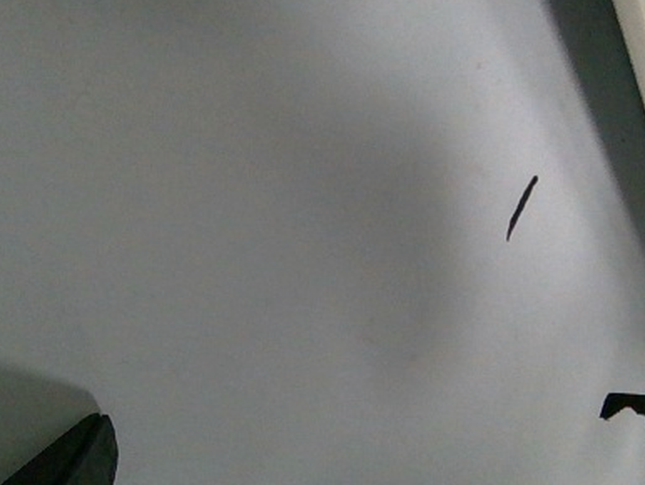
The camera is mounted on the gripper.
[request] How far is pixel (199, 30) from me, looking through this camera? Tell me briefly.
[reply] The z-distance from the camera to pixel (199, 30) is 4.1 in.
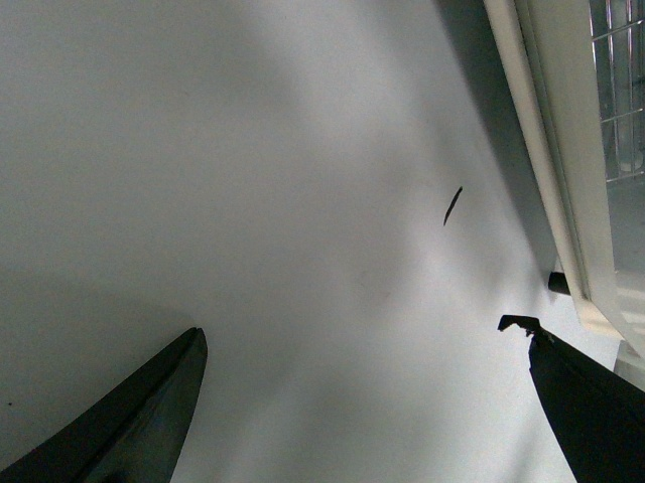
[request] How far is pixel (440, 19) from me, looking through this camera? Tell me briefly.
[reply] The z-distance from the camera to pixel (440, 19) is 6.3 in.
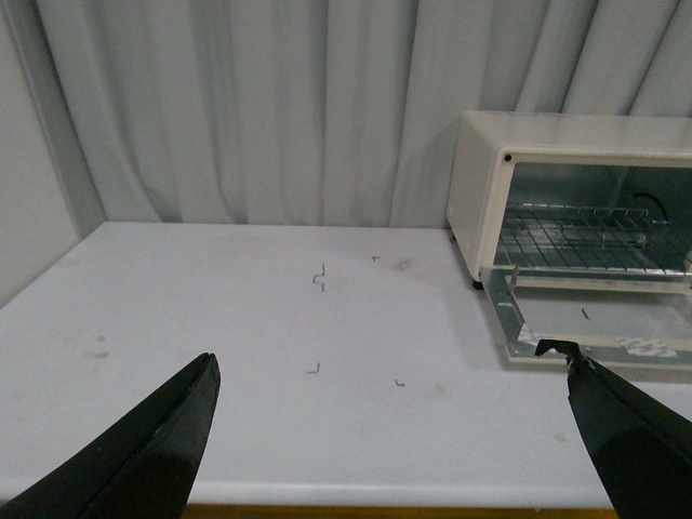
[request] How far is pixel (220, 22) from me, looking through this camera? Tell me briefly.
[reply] The z-distance from the camera to pixel (220, 22) is 22.0 in.
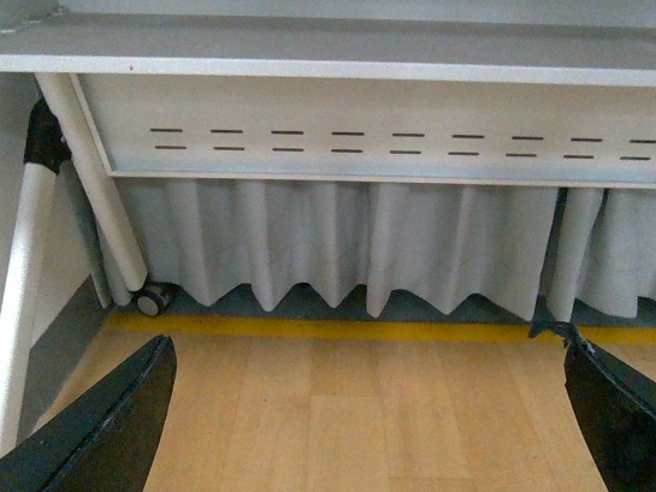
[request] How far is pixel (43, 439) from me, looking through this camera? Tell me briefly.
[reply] The z-distance from the camera to pixel (43, 439) is 2.7 in.
